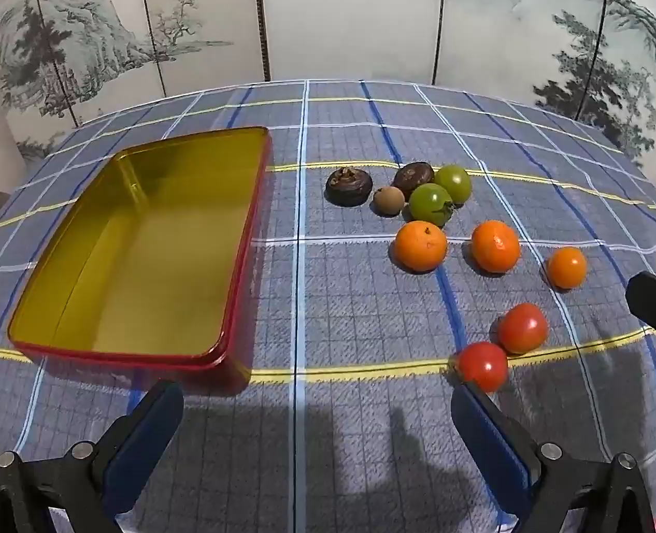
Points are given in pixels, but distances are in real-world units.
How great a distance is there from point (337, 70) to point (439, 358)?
890 mm

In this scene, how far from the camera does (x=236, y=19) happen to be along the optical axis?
69.4 cm

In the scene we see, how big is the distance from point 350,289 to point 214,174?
0.645 feet

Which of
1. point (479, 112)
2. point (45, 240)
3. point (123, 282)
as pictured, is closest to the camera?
point (123, 282)

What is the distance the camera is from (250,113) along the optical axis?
42.8cm

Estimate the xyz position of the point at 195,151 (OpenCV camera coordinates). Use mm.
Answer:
(-131, -117, 285)

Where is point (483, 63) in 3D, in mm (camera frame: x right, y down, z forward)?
(462, -606, 718)

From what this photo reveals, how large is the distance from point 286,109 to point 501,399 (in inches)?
17.72

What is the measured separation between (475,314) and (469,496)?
0.119 m

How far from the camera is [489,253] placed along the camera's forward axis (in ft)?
0.686

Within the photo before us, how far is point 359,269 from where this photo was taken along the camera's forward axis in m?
0.227

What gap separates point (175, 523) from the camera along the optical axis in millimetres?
110

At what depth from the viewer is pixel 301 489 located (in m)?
0.130

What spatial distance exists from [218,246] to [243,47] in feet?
2.749

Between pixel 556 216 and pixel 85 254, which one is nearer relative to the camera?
pixel 85 254

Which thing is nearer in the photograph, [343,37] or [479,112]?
[479,112]

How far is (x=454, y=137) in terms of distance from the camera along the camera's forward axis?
0.378 metres

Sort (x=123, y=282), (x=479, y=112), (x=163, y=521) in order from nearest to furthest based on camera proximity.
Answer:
(x=163, y=521), (x=123, y=282), (x=479, y=112)

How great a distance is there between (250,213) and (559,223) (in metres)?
0.305

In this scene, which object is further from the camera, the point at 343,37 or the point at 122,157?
the point at 343,37

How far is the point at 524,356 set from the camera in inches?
7.00

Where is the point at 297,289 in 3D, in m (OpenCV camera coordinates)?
(-0.021, 0.015, 0.215)

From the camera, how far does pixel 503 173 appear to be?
1.065ft
